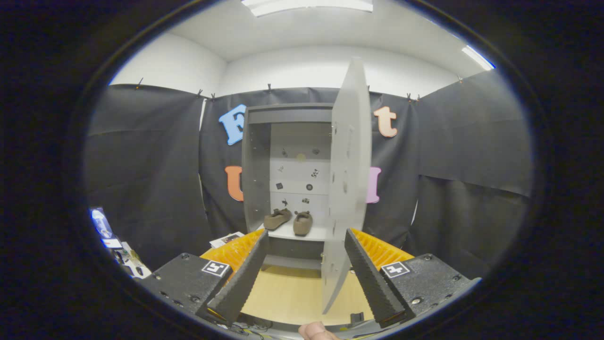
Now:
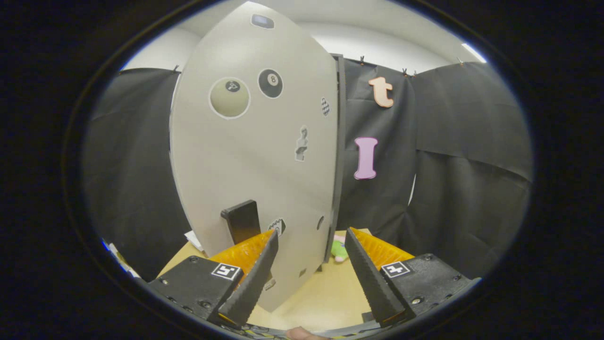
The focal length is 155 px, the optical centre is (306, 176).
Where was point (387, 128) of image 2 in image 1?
[391, 156]
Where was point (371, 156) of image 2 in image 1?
[375, 183]
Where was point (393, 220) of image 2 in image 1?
[397, 238]
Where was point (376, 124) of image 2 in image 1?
[381, 153]
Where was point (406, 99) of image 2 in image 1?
[410, 125]
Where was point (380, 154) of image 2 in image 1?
[384, 181]
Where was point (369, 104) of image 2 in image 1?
[375, 135]
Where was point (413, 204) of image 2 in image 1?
[415, 224]
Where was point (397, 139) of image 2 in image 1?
[400, 166]
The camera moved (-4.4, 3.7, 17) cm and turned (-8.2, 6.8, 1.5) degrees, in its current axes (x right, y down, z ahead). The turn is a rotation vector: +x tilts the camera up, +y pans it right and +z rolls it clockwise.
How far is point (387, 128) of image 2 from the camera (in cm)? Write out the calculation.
Same point in image 1: (391, 156)
Lens distortion: too large to triangulate
Depth by eye ≈ 91.1 cm
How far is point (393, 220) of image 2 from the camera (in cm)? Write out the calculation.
Same point in image 1: (397, 238)
Lens distortion: too large to triangulate
Depth by eye ≈ 112.6 cm
